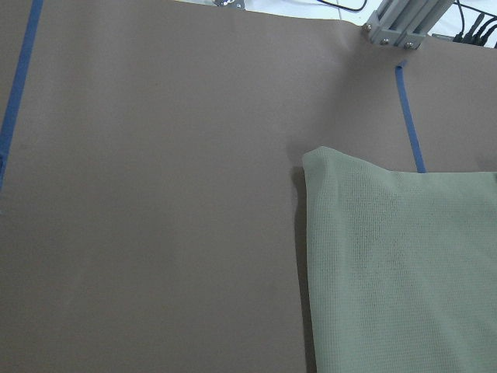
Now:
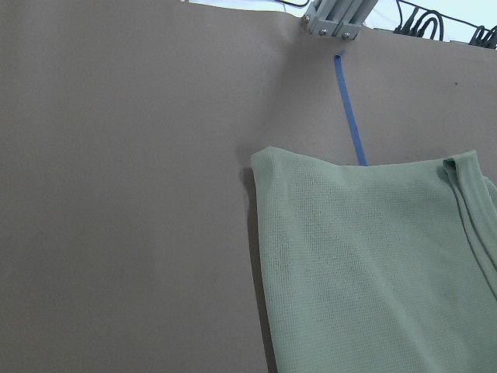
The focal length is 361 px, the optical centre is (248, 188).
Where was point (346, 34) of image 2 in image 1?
[409, 44]
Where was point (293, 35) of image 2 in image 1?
[354, 44]
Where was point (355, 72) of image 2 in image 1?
[414, 81]
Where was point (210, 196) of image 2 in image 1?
[263, 194]
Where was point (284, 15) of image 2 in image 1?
[345, 24]
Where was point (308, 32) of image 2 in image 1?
[369, 41]
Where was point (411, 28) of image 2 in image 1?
[473, 34]
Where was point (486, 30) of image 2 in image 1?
out of view
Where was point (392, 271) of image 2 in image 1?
[440, 283]
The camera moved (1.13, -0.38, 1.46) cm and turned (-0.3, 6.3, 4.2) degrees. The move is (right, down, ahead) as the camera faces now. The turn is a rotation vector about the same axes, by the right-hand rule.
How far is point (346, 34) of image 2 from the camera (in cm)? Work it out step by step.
In image 1: (409, 44)
Lens distortion: small
With the camera's turn undone = (409, 44) rotated by (0.3, -6.3, -4.2) degrees = (353, 38)
Shift in x = 353 - 346 = 7 px, too small to triangulate
Depth ≈ 45.5 cm
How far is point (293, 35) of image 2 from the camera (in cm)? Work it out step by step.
In image 1: (354, 44)
Lens distortion: small
With the camera's turn undone = (354, 44) rotated by (0.3, -6.3, -4.2) degrees = (302, 40)
Shift in x = 302 - 293 = 9 px, too small to triangulate
Depth ≈ 44.4 cm
